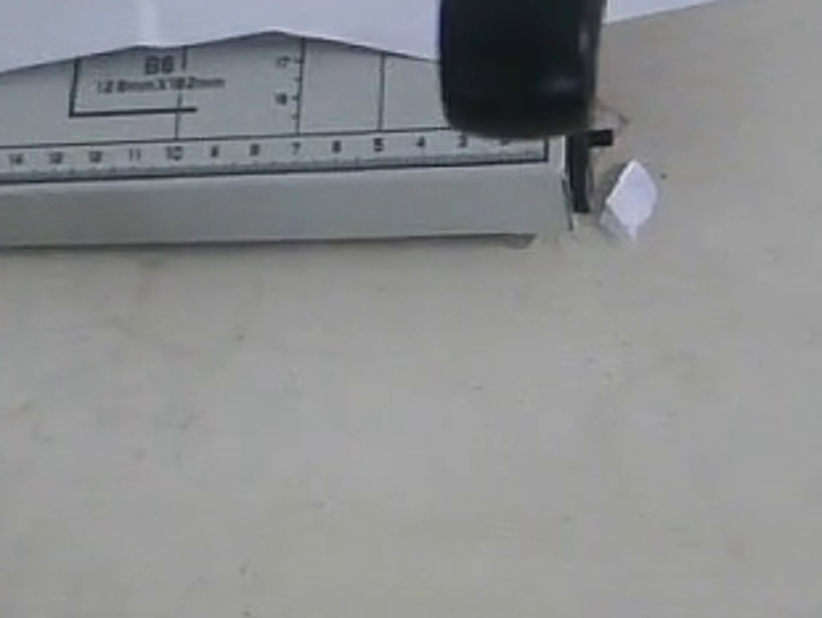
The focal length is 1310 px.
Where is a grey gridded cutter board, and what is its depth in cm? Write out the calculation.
Position in the image: (261, 139)
Edge pixels: (209, 45), (214, 238)
Span in the image = √((214 - 209)² + (238 - 45)²) = 193 px
True span ≈ 4.7 cm
Depth = focal length · true span / span in the image = 1310 · 4.7 / 193 = 31.9 cm
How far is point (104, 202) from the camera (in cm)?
32.4
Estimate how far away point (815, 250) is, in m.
0.33
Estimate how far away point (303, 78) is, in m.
0.32
